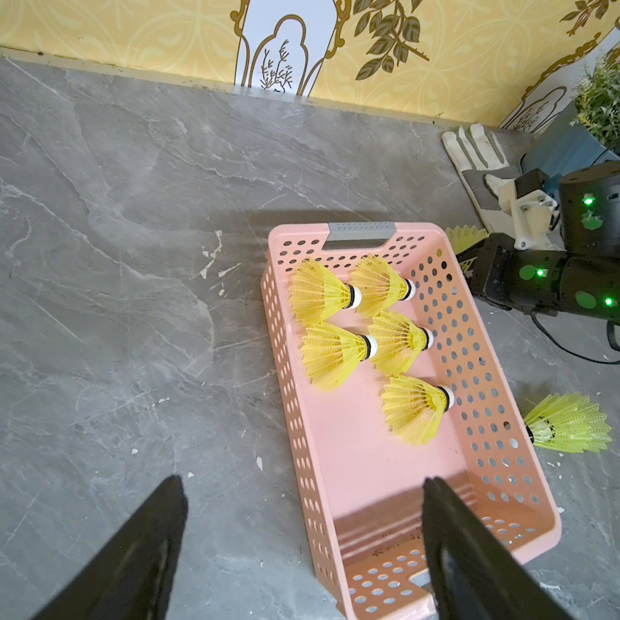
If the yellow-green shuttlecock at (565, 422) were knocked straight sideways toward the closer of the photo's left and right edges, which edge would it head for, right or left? right
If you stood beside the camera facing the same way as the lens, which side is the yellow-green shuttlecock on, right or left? right
